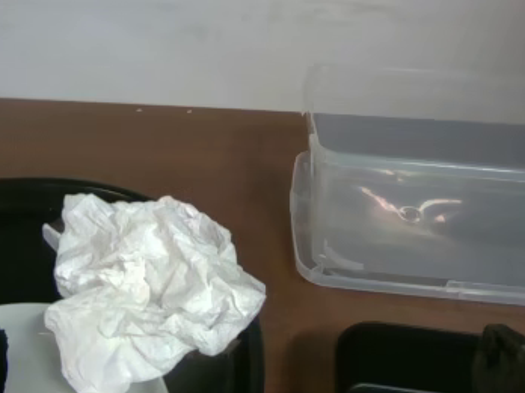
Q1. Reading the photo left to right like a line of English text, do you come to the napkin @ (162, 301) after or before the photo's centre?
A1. Before

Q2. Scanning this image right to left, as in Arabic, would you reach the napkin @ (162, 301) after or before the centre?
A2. After

